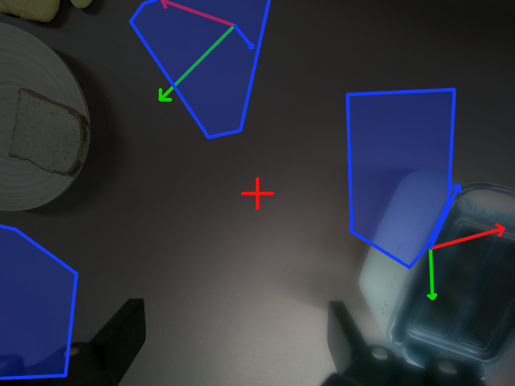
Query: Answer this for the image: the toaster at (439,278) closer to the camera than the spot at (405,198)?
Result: yep
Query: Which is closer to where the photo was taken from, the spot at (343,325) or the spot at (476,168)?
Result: the spot at (343,325)
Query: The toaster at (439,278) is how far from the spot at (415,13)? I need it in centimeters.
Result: 40.3 cm
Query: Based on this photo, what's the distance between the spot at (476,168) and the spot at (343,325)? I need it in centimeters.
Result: 52.3 cm
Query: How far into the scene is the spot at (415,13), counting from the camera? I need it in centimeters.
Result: 48.5 cm
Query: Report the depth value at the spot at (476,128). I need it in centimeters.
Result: 50.7 cm
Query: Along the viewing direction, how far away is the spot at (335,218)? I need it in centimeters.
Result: 54.8 cm
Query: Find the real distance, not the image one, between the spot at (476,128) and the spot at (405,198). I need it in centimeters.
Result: 18.3 cm
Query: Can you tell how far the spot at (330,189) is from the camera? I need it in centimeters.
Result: 54.0 cm
